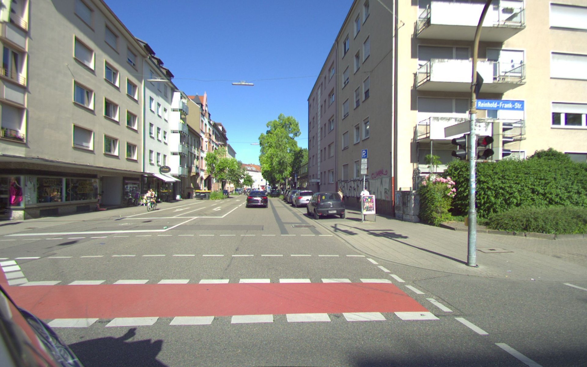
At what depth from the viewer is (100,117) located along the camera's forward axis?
73.7 feet

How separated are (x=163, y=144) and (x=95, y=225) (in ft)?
79.6

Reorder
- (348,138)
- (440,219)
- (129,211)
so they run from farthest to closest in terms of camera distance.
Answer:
(348,138) → (129,211) → (440,219)

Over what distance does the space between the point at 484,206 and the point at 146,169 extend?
97.2 ft

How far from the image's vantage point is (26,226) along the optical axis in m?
13.6

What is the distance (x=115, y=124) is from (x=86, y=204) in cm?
727

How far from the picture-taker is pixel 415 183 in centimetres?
1630

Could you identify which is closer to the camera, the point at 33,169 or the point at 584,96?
the point at 33,169

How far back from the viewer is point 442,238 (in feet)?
31.9

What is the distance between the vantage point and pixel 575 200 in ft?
40.7

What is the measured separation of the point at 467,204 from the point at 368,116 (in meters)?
9.72

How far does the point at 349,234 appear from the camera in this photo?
1090 cm

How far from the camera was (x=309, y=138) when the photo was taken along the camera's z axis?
4831 cm

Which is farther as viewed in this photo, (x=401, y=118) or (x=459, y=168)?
(x=401, y=118)

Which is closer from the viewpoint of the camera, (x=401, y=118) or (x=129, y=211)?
(x=401, y=118)

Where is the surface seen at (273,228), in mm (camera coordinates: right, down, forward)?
(-624, 1828, 12537)

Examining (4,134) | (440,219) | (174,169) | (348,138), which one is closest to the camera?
(440,219)

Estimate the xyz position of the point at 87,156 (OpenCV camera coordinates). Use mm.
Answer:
(-13771, -1719, 20879)

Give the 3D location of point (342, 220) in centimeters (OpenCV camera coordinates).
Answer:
(271, 188, 1538)

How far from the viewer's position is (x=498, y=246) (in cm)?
832

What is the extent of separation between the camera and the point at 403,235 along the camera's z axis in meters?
10.5

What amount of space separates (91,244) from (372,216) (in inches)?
517

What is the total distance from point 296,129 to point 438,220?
59378 mm
